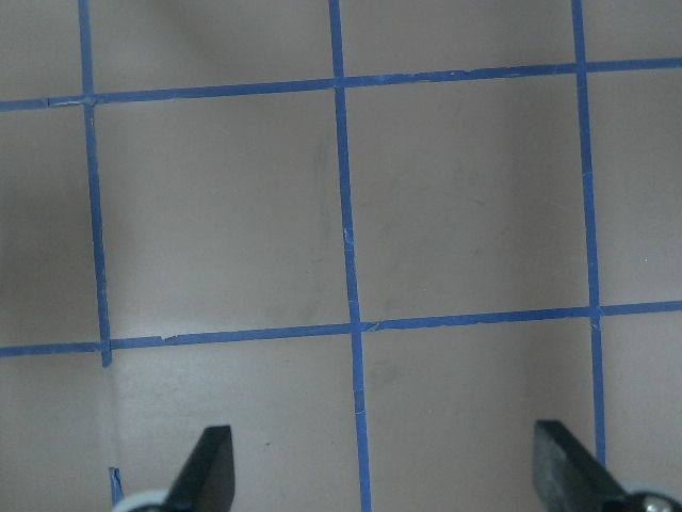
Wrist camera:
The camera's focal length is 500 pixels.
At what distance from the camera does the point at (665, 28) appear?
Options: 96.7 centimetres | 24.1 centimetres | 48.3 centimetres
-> 48.3 centimetres
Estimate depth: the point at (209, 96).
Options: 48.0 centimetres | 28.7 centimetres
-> 48.0 centimetres
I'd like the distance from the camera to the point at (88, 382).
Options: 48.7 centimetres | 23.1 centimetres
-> 48.7 centimetres
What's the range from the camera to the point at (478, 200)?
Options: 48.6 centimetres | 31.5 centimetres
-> 48.6 centimetres
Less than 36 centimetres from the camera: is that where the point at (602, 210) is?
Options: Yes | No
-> No
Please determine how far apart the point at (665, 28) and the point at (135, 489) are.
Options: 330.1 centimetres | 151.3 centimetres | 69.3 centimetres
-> 69.3 centimetres
